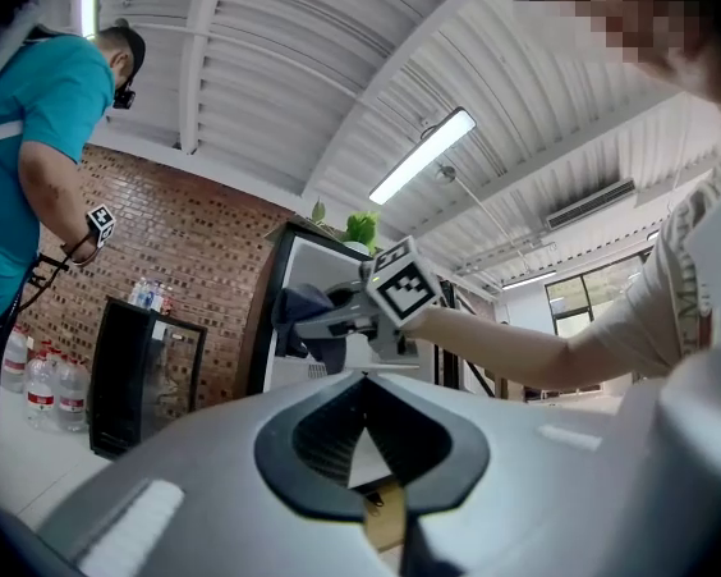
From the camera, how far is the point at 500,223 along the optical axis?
2443 mm

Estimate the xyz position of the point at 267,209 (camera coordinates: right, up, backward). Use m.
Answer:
(-1.000, 0.846, -1.870)

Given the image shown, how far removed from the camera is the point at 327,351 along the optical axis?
256 millimetres

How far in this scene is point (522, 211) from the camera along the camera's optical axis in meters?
2.143

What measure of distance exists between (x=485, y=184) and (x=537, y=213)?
3.589 ft

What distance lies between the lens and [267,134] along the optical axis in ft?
5.039

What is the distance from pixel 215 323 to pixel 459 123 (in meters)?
2.396

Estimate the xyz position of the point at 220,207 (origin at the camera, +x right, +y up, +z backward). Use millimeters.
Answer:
(-1395, 786, -1589)

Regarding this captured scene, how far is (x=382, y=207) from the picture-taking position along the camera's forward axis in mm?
2521

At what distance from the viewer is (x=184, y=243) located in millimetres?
1339

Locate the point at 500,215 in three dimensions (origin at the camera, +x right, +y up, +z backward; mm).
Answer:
(2005, 1028, -2295)

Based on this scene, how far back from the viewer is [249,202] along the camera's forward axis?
177.6 cm

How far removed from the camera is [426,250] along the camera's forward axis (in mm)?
3284

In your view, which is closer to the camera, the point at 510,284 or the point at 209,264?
the point at 209,264

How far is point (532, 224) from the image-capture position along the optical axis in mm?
2323

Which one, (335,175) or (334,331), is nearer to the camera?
(334,331)

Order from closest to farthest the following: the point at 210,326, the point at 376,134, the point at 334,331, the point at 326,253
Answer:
the point at 334,331
the point at 326,253
the point at 210,326
the point at 376,134

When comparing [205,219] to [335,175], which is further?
[335,175]

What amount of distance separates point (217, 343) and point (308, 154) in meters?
2.017

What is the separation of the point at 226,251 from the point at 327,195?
1.434m

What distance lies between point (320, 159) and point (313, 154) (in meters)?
0.191

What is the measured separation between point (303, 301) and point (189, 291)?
1.686 m

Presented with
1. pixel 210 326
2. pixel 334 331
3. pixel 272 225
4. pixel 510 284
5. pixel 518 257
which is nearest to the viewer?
pixel 334 331
